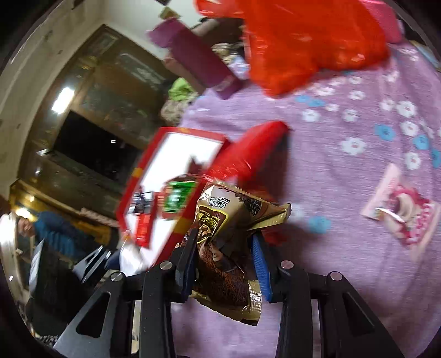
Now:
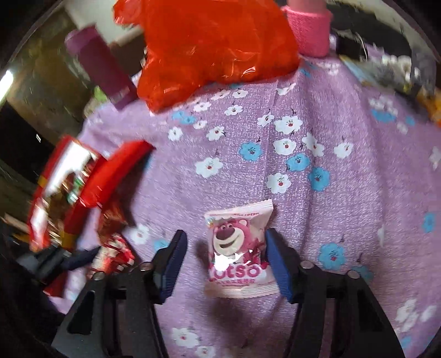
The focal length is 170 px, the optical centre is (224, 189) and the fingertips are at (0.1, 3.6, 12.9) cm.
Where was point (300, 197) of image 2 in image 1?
[429, 172]
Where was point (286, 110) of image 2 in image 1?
[400, 96]
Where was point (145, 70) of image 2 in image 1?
[255, 56]
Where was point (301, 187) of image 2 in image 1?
[428, 163]
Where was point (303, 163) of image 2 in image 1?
[425, 143]
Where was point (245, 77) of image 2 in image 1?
[353, 64]
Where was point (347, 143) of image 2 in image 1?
out of view
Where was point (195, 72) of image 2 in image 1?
[308, 58]
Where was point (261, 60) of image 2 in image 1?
[363, 49]
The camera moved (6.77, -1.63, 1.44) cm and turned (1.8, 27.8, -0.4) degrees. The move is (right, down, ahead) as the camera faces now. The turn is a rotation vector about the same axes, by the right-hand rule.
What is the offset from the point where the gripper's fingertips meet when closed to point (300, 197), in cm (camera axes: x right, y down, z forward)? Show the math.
Same point in image 1: (429, 172)
Lens distortion: too large to triangulate
Depth ≈ 11.8 cm
Right of the camera ≈ 5.6 cm
Down from the camera ≈ 0.6 cm
Offset = (right, down, depth) - fingertips = (5.6, 0.6, 11.8) - (0.1, 3.6, 12.9) = (5.5, -3.0, -1.1) cm
Between the fingers? no
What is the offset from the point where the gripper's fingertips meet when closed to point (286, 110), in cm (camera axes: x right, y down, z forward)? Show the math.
Same point in image 1: (400, 96)
Lens distortion: too large to triangulate
Depth ≈ 15.1 cm
Right of the camera ≈ 6.2 cm
Down from the camera ≈ -8.0 cm
Offset = (right, down, depth) - fingertips = (6.2, -8.0, 15.1) - (0.1, 3.6, 12.9) = (6.1, -11.6, 2.2) cm
Between the fingers? no
